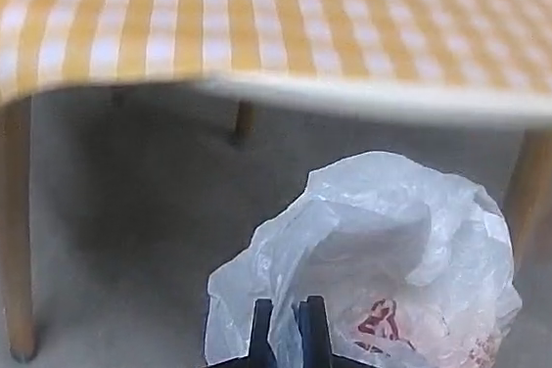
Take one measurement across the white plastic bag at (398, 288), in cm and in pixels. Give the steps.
Physical size ≈ 6.5 cm
Edge pixels: (250, 243), (510, 322)
Size in pixels = √((510 − 250)² + (322 − 243)²) = 272 px
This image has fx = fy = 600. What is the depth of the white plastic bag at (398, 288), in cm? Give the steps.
Depth = focal length × physical size ÷ size in pixels = 600 × 6.5 ÷ 272 = 14.3 cm
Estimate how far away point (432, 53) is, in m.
0.247
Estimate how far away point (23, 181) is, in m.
0.593
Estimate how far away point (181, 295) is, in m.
0.975
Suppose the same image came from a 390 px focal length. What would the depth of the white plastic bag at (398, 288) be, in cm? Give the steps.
Depth = focal length × physical size ÷ size in pixels = 390 × 6.5 ÷ 272 = 9.3 cm
